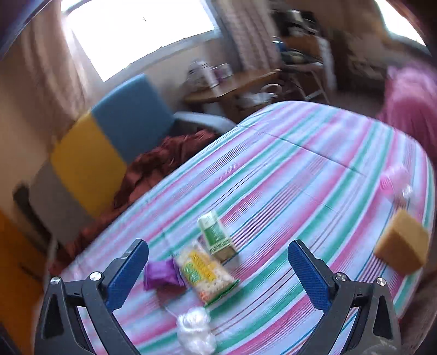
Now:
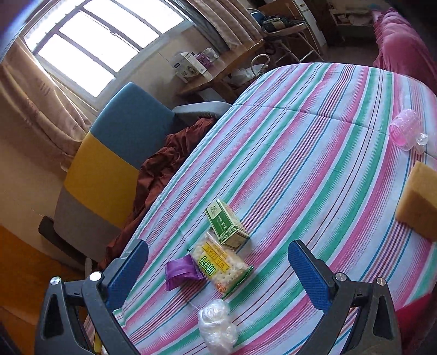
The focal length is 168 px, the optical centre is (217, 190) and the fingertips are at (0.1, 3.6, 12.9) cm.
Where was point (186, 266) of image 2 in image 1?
[168, 270]
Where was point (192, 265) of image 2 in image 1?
[174, 270]
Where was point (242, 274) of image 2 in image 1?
[228, 285]
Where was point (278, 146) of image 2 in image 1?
[277, 175]
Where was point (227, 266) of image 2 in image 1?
[214, 277]
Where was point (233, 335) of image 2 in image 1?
[212, 344]
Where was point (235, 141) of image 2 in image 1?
[236, 160]
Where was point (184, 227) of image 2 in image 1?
[169, 231]
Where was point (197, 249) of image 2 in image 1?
[182, 254]
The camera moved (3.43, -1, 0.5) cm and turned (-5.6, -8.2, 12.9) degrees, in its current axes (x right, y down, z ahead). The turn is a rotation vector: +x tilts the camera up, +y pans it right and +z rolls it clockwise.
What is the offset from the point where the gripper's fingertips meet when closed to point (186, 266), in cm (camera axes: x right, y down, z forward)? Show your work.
Match in image 1: (168, 270)
Lens distortion: large, but it has little effect on this depth
Corrected for the turn = (168, 270) rotated by (5.6, 8.2, -12.9) degrees = (210, 255)
Shift in x = 210 - 186 = 24 px
Pixels from centre = 210 - 217 = -7 px
Depth = (focal length * move right - pixels from centre * move ahead) / shift = (168 * 3.43 - (-7) * 0.5) / 24 = (576.24 - (-3.5)) / 24 = 579.74 / 24 = 24.2 cm
Right of the camera: about -4.8 cm
Down from the camera: about 11.9 cm
From the fingertips = (right, down, depth) - fingertips = (-4.8, 11.9, 24.2) - (0.1, 3.6, 12.9) = (-4.9, 8.3, 11.3) cm
Is that point where the fingertips would close? no
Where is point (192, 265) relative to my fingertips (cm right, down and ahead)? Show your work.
Match in image 1: (174, 270)
Lens distortion: large, but it has little effect on this depth
Corrected for the turn = (174, 270) rotated by (5.6, 8.2, -12.9) degrees = (216, 254)
Shift in x = 216 - 192 = 24 px
Pixels from centre = 216 - 217 = -1 px
Depth = (focal length * move right - pixels from centre * move ahead) / shift = (168 * 3.43 - (-1) * 0.5) / 24 = (576.24 - (-0.5)) / 24 = 576.74 / 24 = 24.0 cm
Right of the camera: about -3.8 cm
Down from the camera: about 11.5 cm
From the fingertips = (right, down, depth) - fingertips = (-3.8, 11.5, 24.0) - (0.1, 3.6, 12.9) = (-3.9, 7.9, 11.1) cm
Is that point where the fingertips would close? no
